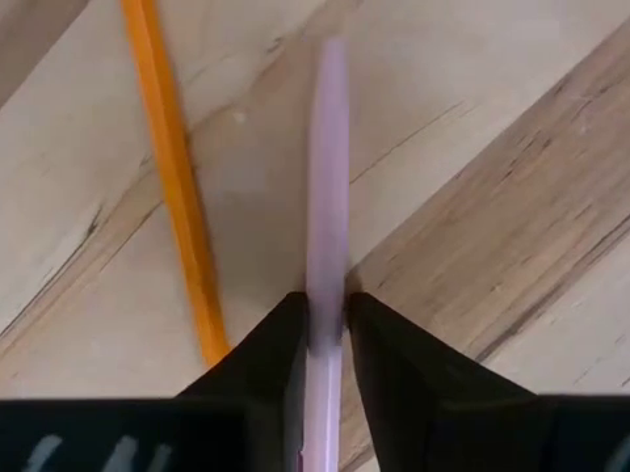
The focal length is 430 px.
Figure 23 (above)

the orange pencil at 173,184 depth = 3.9 inches
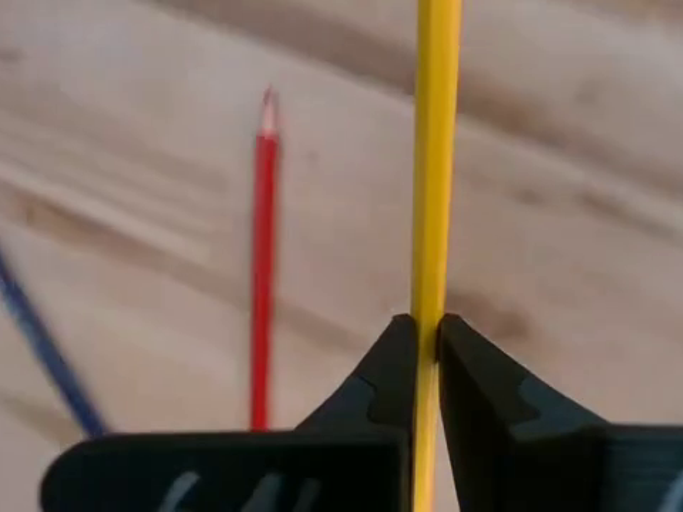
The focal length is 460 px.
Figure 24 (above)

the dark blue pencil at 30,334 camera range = 8.9 inches
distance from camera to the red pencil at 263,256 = 7.3 inches
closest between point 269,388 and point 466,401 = point 466,401
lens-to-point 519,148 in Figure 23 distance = 4.1 inches
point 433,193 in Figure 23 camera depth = 4.1 inches
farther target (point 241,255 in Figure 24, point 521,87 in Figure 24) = point 241,255 in Figure 24
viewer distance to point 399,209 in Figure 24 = 6.6 inches
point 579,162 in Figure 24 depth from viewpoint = 5.8 inches
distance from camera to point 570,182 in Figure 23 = 4.1 inches
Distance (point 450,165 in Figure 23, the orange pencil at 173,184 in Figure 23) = 2.6 inches
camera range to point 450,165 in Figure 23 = 4.1 inches
